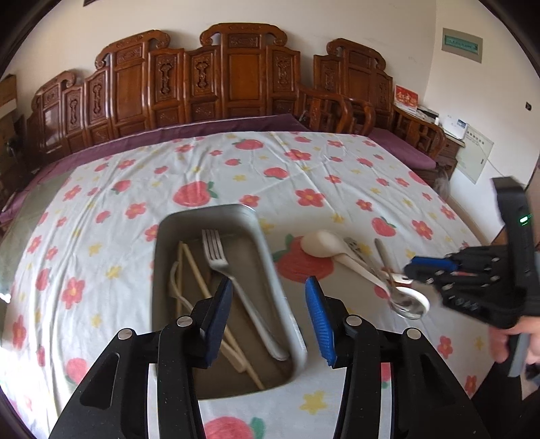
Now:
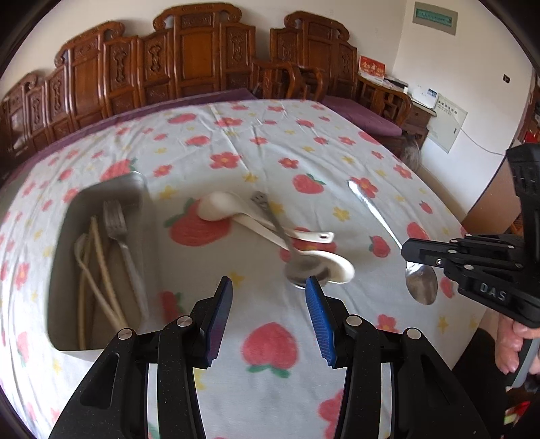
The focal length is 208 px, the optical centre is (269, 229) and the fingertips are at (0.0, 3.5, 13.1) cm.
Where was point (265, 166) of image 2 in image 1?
[347, 207]
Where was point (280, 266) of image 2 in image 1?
[377, 301]
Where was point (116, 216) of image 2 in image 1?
[215, 246]
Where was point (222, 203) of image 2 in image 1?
[331, 242]
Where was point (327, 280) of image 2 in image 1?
[410, 312]
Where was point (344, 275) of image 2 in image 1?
[422, 309]
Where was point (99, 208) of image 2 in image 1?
[191, 235]
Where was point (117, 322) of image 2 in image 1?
[241, 361]
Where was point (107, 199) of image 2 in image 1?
[205, 228]
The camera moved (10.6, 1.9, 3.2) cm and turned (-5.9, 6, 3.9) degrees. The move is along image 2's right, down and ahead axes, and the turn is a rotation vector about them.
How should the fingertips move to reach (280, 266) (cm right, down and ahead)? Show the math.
In image 1: (377, 301)
Lens distortion: too large to triangulate
Estimated depth ≈ 22.0 cm
Right of the camera = (x − centre x) × depth ÷ focal length = (280 − 269) × 22.0 ÷ 208 = 1.2 cm
Down from the camera = (y − centre y) × depth ÷ focal length = (266 − 229) × 22.0 ÷ 208 = 3.9 cm
From the fingertips = (right, down, depth) − fingertips = (1.2, 3.9, 22.0) − (0.0, 3.5, 13.1) = (1.2, 0.4, 8.9) cm
Between the fingers? no
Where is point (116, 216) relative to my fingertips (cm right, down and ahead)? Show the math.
In image 1: (215, 246)
Lens distortion: too large to triangulate
Estimated depth ≈ 21.9 cm
Right of the camera ≈ -20.2 cm
Down from the camera ≈ -1.8 cm
From the fingertips = (right, down, depth) − fingertips = (-20.2, -1.8, 21.9) − (0.0, 3.5, 13.1) = (-20.2, -5.3, 8.8) cm
Between the fingers? no
